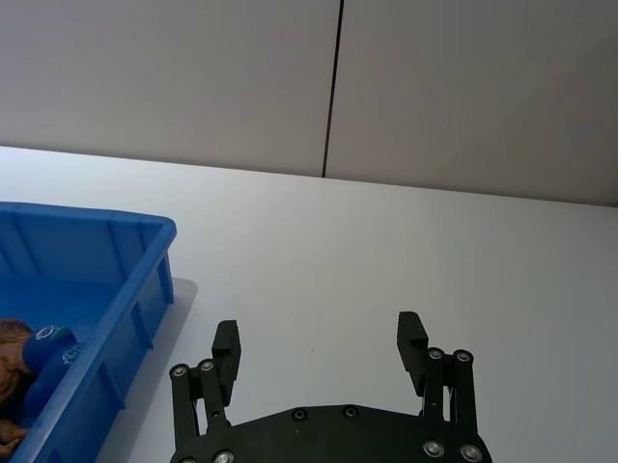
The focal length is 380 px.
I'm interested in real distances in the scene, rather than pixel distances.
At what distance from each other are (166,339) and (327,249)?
18.0 cm

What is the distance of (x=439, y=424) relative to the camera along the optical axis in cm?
10.9

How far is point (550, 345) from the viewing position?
31.2 cm

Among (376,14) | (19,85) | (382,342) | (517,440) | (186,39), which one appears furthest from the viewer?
(19,85)

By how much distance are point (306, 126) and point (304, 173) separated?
0.219ft

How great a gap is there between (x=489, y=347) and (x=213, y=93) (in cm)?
42.1

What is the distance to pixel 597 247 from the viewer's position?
1.432ft

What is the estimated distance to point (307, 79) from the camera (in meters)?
0.464

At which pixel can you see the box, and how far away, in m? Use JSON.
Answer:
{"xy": [126, 253], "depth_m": 0.310}

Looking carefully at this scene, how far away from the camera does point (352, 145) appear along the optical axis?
19.98 inches

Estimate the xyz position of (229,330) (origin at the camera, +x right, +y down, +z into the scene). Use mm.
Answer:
(-33, 42, 162)

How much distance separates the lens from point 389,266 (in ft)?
1.248

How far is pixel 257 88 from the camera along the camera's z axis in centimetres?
47.6

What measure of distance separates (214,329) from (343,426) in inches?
8.27

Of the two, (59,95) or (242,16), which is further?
(59,95)

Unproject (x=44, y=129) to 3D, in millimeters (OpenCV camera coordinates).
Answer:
(-372, -145, 533)

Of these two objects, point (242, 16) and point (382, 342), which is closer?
point (382, 342)

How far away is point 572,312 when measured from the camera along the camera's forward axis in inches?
13.64

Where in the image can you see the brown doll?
(11, 356)
